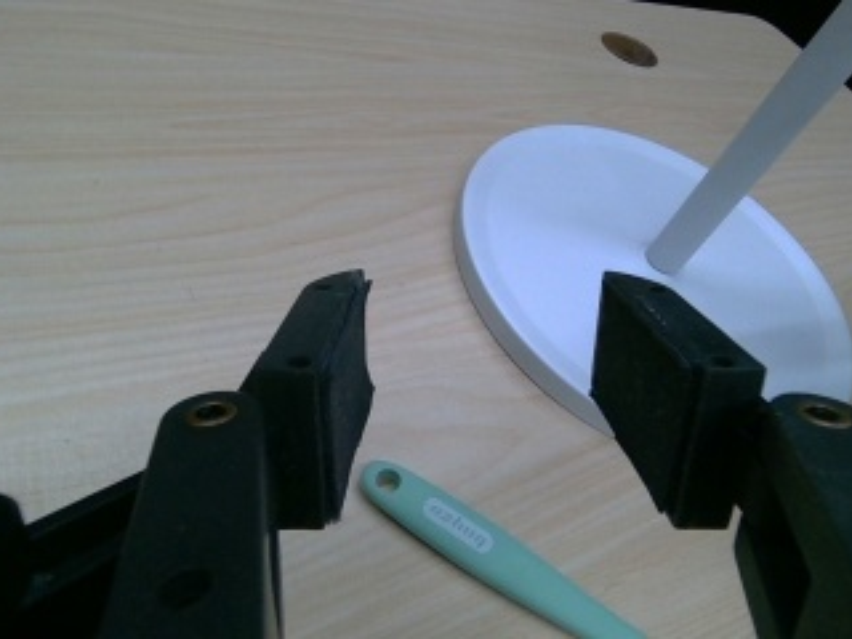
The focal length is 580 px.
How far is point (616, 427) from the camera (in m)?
0.108
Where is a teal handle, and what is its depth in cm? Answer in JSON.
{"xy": [443, 523], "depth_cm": 18.1}
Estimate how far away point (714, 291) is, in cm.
28.6
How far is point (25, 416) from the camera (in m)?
0.174
